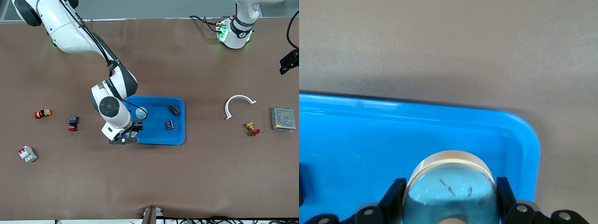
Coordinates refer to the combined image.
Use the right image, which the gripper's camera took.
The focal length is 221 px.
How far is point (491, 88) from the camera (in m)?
0.21
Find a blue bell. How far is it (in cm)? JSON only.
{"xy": [451, 196], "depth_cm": 11.7}
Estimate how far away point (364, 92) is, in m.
0.23
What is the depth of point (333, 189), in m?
0.24
